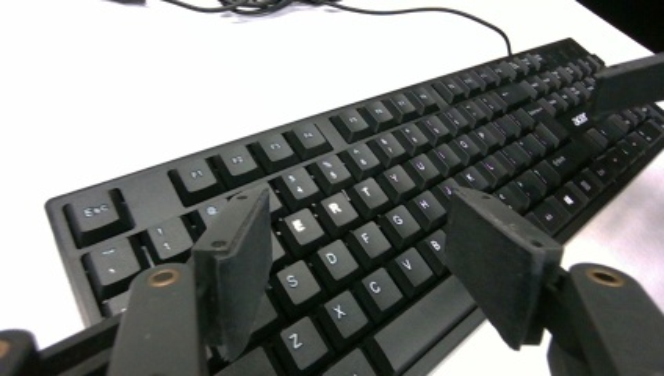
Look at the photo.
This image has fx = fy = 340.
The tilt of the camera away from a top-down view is 36 degrees.
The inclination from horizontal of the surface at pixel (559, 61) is 4 degrees.
